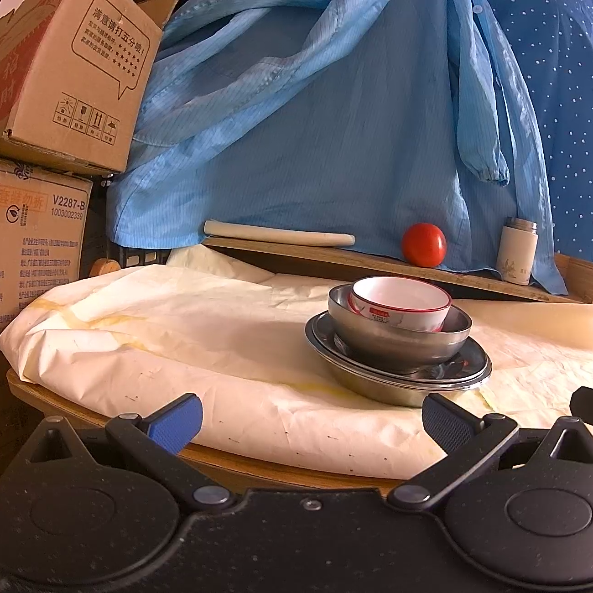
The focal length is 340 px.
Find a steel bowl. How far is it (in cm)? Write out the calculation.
Position in the image: (385, 346)
Opposite edges: (333, 321), (462, 346)
Span in the image = sqrt((462 - 333)^2 + (346 - 321)^2) = 131 px
Real span: about 10.2 cm
Distance from the camera = focal length * real span / span in the image = 340 * 10.2 / 131 = 26.5 cm
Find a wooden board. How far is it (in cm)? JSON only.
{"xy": [322, 262], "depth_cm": 51.4}
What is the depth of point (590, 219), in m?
0.491
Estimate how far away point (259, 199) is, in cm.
51.4
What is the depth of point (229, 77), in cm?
35.3
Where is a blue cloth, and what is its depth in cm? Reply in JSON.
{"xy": [309, 114], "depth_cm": 48.7}
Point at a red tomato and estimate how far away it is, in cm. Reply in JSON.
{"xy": [423, 241], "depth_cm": 47.4}
